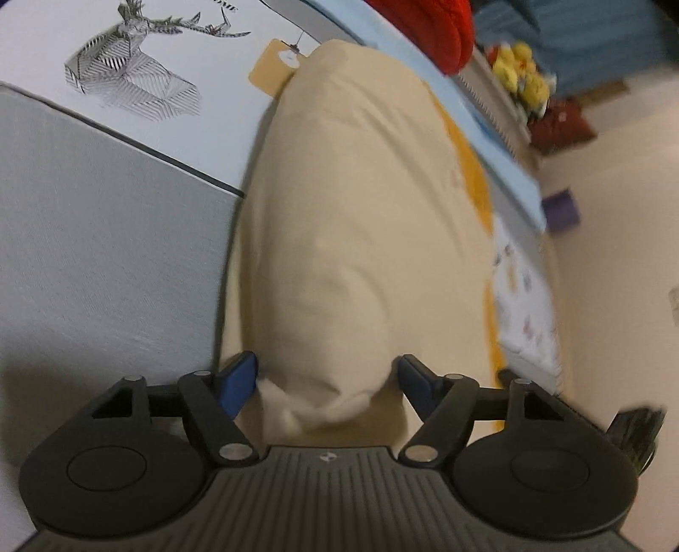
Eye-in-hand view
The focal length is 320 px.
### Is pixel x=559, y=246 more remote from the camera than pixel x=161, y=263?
Yes.

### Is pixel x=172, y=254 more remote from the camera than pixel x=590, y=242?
No.

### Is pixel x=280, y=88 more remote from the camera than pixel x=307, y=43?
No.

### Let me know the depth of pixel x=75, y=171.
Approx. 0.117 m.

